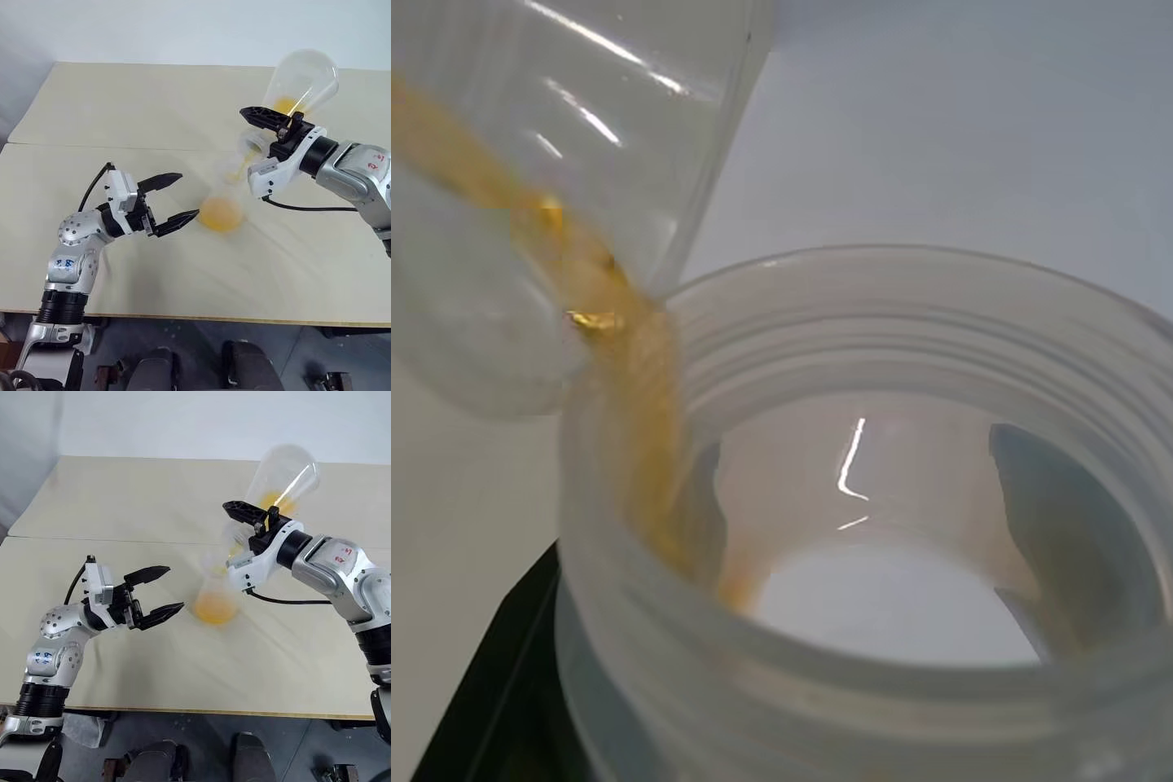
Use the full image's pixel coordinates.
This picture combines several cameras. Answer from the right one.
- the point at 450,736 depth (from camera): 6.1 cm
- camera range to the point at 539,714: 6.7 cm
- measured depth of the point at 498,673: 6.6 cm
